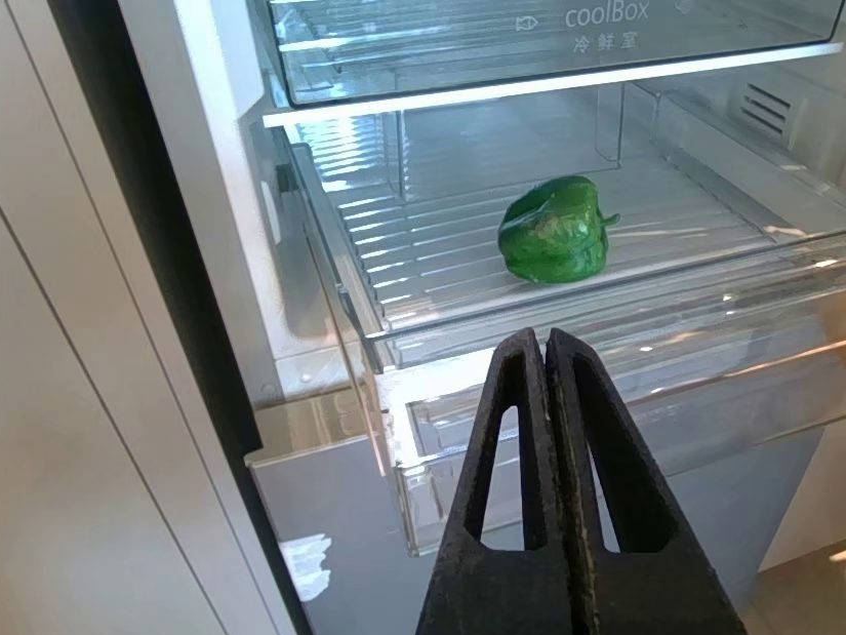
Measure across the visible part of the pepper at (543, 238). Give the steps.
Physical size ≈ 8.2 cm
Opposite edges: (503, 255), (602, 215)
Size in pixels = sqrt((602 - 503)^2 + (255 - 215)^2) = 107 px
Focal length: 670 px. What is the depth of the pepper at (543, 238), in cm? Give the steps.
Distance = focal length * physical size / size in pixels = 670 * 8.2 / 107 = 51.3 cm
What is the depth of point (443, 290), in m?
0.562
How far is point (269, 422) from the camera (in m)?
0.528
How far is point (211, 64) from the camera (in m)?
0.389
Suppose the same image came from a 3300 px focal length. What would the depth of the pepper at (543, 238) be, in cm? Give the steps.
Distance = focal length * physical size / size in pixels = 3300 * 8.2 / 107 = 252.9 cm
